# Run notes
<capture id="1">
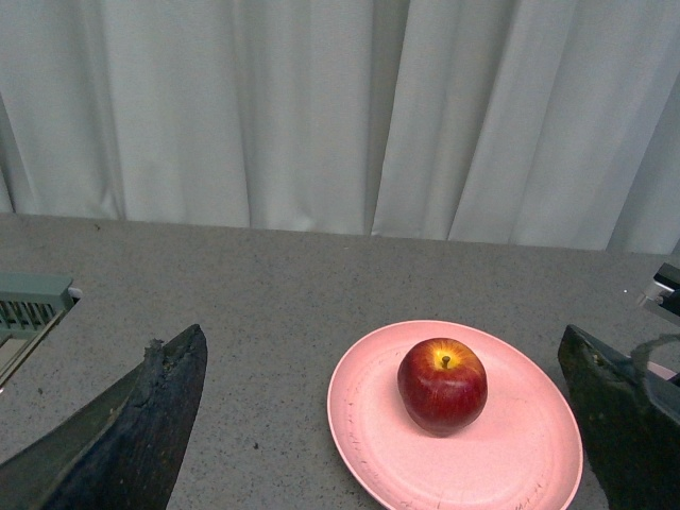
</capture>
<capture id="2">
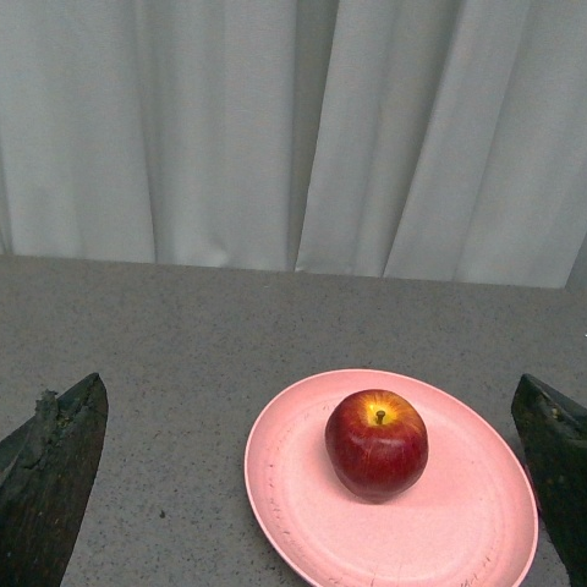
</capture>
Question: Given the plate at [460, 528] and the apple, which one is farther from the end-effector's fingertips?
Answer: plate

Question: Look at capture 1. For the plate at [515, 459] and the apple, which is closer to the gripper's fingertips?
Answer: apple

